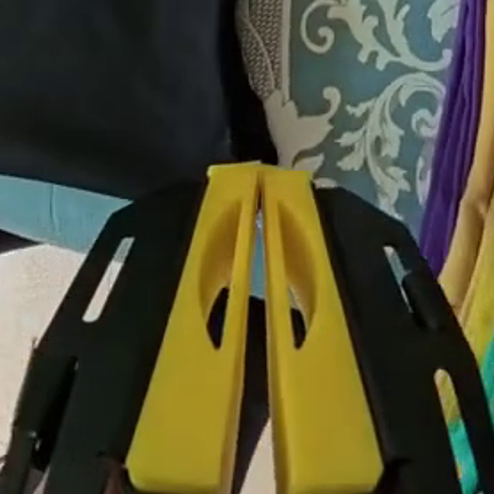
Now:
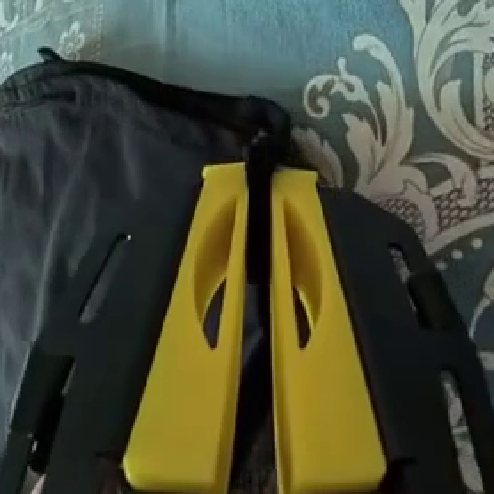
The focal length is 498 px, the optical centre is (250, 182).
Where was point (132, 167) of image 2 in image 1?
out of view
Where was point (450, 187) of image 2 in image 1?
out of view
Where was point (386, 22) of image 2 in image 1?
out of view
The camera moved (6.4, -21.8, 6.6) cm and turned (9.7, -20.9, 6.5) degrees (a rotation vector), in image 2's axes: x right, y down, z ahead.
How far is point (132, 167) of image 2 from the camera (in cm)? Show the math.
Same point in image 1: out of view, so can't triangulate
Estimated depth ≈ 26.5 cm
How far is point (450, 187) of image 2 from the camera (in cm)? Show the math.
Same point in image 1: out of view, so can't triangulate
Estimated depth ≈ 17.3 cm
